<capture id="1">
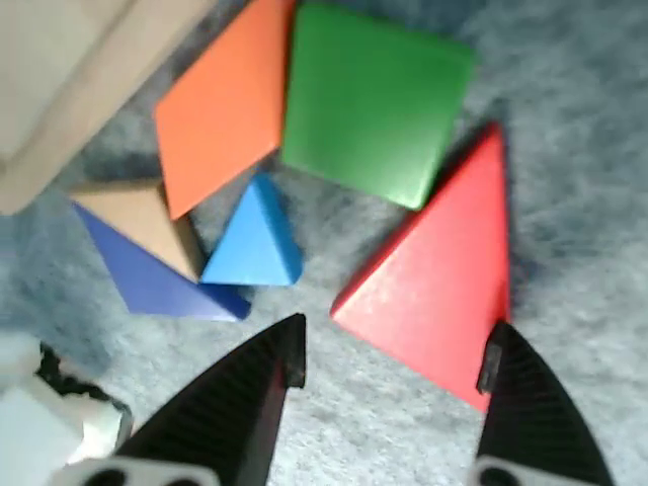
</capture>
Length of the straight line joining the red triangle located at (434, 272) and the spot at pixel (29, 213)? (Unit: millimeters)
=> 146
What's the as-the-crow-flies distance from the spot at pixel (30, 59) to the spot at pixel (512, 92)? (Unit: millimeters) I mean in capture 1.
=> 124
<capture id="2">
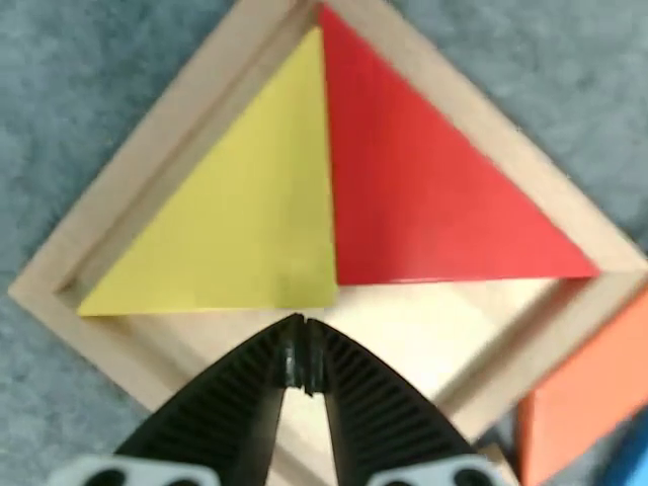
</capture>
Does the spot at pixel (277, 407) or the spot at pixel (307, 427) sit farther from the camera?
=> spot at pixel (307, 427)
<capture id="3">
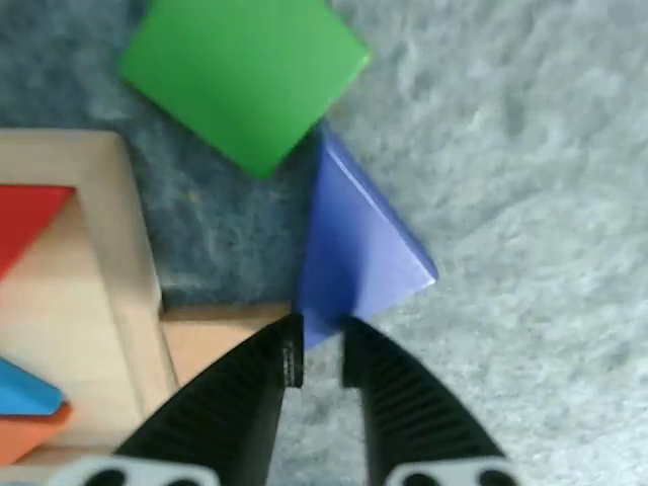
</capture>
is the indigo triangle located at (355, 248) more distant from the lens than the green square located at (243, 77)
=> Yes.
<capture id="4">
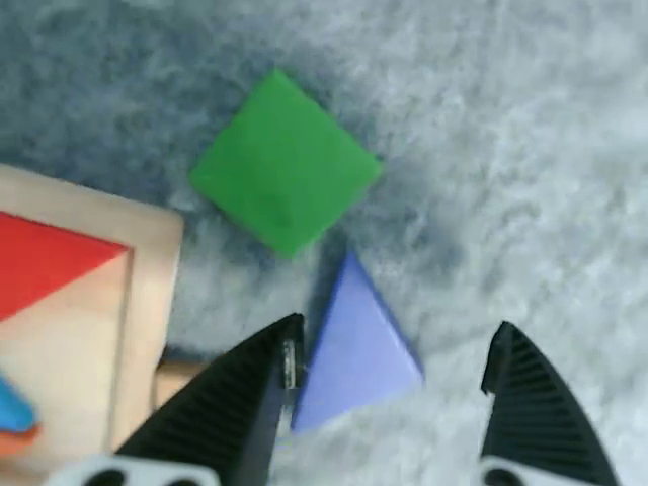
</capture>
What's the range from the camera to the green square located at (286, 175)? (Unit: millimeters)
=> 113
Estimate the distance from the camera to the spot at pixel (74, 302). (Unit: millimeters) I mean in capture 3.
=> 122
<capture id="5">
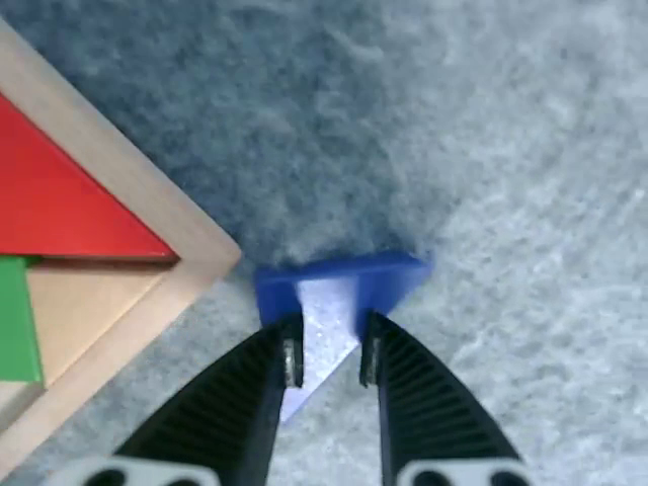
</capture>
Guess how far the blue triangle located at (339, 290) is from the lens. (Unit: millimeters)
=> 119
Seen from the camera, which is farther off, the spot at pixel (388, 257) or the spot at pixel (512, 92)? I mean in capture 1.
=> spot at pixel (388, 257)
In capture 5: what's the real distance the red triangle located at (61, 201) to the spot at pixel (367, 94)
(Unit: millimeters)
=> 76
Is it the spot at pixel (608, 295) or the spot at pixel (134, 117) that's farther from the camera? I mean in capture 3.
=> spot at pixel (608, 295)
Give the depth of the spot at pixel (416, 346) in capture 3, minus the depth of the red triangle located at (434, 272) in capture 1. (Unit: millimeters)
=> 23
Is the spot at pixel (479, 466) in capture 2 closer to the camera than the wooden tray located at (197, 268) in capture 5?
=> Yes.
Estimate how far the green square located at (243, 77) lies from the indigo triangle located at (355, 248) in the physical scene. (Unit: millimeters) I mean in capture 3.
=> 46
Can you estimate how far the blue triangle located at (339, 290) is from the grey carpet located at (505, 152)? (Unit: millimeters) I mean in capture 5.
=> 54
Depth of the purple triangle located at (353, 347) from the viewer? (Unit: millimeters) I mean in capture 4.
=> 137
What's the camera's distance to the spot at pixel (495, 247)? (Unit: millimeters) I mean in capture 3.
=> 117
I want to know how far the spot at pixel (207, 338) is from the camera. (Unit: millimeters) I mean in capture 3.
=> 122
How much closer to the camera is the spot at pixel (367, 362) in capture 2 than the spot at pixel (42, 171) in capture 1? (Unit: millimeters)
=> 35
